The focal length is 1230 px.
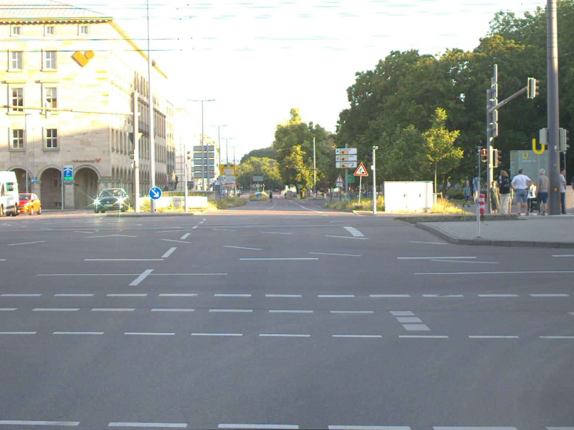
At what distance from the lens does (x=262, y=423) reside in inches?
317

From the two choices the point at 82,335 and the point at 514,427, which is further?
the point at 82,335

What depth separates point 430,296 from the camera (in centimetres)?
1649

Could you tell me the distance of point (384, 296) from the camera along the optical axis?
54.1 ft

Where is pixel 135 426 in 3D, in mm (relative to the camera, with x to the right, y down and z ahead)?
(-970, 1349, 7879)

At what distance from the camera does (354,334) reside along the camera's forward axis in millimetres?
12691

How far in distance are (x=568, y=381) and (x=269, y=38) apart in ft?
88.7

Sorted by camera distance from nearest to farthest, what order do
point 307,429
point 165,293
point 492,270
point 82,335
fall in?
point 307,429 → point 82,335 → point 165,293 → point 492,270

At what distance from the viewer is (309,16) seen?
39.0m

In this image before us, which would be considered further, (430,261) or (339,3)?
(339,3)

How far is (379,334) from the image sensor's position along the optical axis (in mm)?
12681

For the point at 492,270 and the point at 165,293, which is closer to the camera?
the point at 165,293

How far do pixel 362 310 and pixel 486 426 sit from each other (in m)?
6.88

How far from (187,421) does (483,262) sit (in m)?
14.3

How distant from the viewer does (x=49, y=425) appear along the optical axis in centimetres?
792

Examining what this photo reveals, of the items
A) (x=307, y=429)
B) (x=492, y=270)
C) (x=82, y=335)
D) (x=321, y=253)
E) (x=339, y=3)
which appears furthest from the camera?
(x=339, y=3)

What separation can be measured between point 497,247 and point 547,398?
1638 centimetres

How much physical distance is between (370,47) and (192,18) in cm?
575

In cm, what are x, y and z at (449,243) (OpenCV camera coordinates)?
(354, 62, 2682)

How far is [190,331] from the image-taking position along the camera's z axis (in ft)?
41.6

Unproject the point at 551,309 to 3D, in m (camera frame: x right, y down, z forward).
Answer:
(3.23, 1.15, 15.03)

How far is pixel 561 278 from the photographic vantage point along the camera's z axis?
18612 millimetres

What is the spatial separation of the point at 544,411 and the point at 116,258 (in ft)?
50.5
